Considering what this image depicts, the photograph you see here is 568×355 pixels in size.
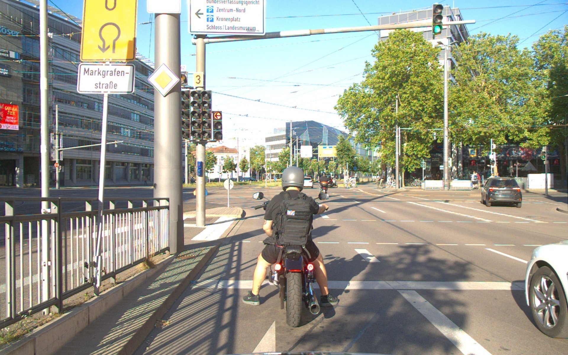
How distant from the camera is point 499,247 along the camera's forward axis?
35.1 feet

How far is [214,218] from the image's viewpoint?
16578 mm

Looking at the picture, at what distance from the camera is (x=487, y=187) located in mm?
25769

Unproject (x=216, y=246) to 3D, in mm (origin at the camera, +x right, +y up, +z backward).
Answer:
(-1471, -1388, -9706)

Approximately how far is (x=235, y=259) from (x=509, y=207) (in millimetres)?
19312

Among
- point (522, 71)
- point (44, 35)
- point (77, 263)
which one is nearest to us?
point (44, 35)

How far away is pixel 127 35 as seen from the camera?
5.24m

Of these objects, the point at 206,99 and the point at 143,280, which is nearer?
the point at 143,280

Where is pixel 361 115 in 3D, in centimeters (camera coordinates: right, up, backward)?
(985, 757, -6458)

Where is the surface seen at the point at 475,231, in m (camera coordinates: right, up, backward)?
(5.38, -1.56, -13.77)

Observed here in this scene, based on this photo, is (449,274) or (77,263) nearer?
(77,263)

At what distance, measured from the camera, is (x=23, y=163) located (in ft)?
223

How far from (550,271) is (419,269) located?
3550mm

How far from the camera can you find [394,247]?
1046cm

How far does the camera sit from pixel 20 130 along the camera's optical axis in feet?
217

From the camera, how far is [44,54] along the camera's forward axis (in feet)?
16.2

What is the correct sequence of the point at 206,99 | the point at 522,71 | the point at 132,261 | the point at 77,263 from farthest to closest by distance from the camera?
the point at 522,71, the point at 206,99, the point at 132,261, the point at 77,263

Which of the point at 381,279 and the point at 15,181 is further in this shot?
the point at 15,181

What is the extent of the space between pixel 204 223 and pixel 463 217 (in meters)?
10.3

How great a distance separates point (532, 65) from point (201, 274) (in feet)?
221

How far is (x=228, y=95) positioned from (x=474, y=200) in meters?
16.4

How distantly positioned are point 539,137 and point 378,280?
46.5 meters

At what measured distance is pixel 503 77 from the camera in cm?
6270
